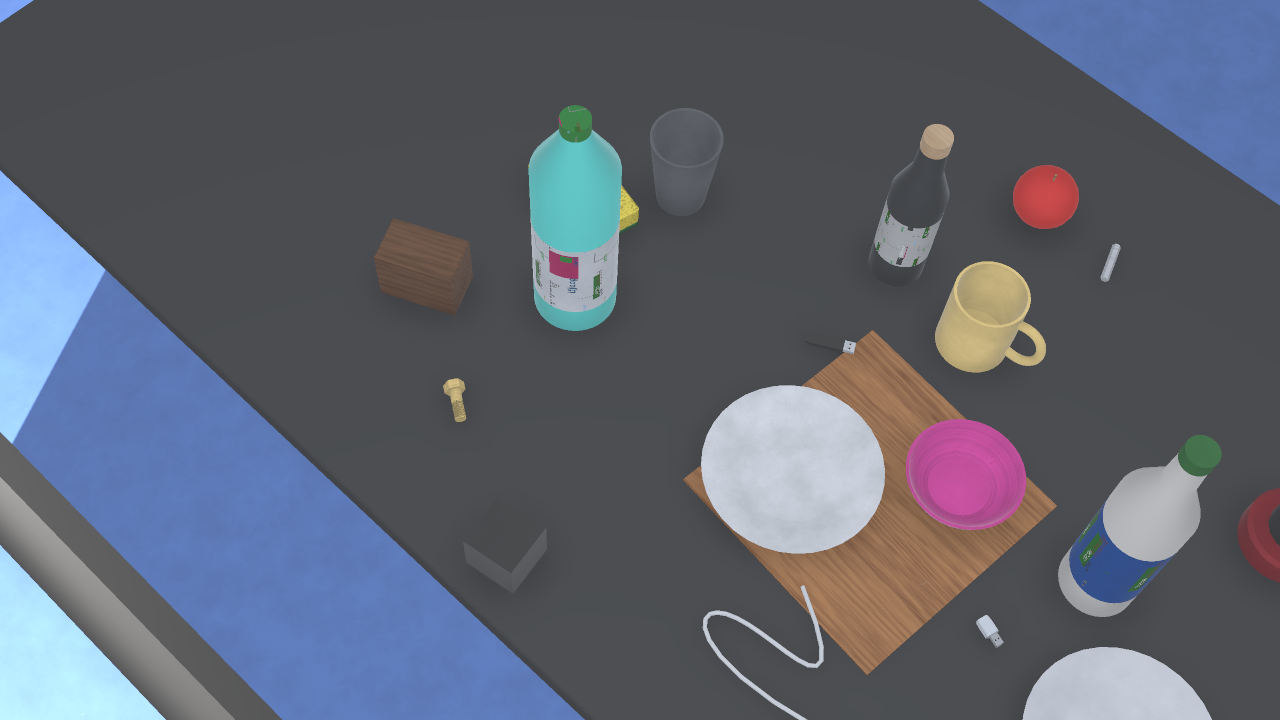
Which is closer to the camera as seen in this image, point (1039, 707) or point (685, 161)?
point (1039, 707)

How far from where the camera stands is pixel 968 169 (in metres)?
1.791

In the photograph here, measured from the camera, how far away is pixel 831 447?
161.3 cm

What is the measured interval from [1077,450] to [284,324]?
2.742ft

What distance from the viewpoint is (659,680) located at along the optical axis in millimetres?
1497

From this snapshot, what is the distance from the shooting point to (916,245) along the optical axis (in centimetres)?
164.2

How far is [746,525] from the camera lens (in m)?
1.558

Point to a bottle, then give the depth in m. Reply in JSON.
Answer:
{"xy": [913, 212], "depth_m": 1.591}

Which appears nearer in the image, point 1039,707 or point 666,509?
point 1039,707

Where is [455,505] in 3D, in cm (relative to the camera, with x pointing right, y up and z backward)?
(-18.4, -14.5, -157.4)

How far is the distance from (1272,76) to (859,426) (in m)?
1.772

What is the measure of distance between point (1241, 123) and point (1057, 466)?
1564 millimetres

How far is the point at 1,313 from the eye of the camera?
8.635ft

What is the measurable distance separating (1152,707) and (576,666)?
547mm

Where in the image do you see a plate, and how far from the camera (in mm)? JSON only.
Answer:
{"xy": [793, 469], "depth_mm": 1599}

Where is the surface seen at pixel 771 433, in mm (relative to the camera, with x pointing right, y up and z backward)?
(135, -75, -1618)

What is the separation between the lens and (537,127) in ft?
5.895

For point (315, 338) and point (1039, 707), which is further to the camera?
point (315, 338)

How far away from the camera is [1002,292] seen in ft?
5.418
